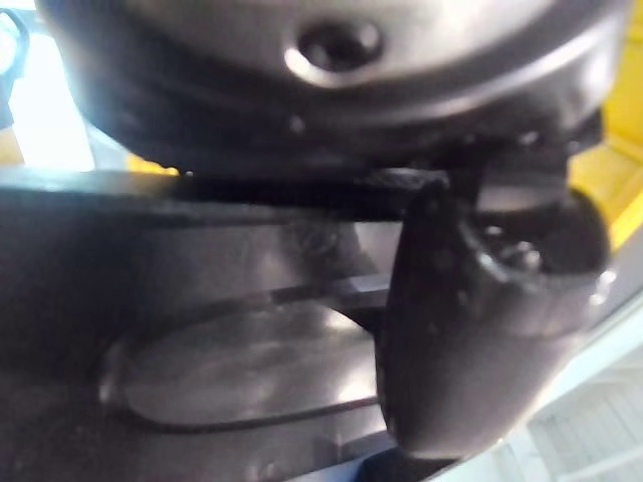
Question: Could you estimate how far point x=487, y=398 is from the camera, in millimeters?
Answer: Approximately 67 millimeters

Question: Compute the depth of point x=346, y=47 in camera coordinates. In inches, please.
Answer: Approximately 1.7 inches

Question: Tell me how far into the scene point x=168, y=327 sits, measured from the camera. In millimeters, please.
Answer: Approximately 76 millimeters

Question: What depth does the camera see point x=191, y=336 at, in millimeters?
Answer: Approximately 79 millimeters

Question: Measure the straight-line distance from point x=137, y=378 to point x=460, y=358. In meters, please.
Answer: Approximately 0.081 meters

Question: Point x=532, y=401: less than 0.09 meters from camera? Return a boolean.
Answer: True

